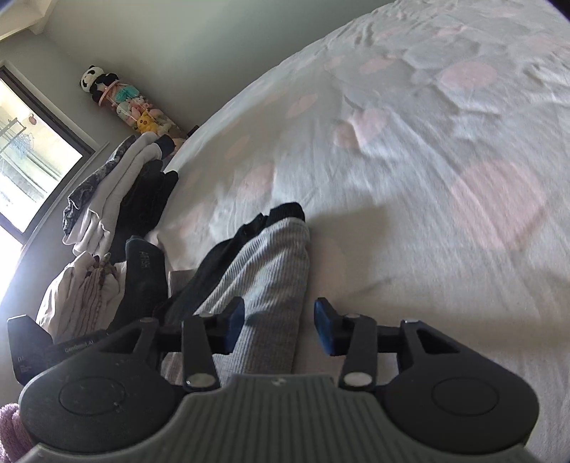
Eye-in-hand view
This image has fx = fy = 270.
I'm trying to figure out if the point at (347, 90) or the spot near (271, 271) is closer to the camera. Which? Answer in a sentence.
Of the point at (347, 90) and the spot near (271, 271), the lower depth value goes to the spot near (271, 271).
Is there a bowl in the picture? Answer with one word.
No
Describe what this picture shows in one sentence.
A black gripper reaches toward a grey and black piece of clothing on a light, patterned bed sheet, with a stack of folded clothes and some soft toys behind it.
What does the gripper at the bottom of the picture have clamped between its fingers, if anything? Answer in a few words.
Nothing clearly clamped
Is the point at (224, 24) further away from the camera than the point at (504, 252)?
yes
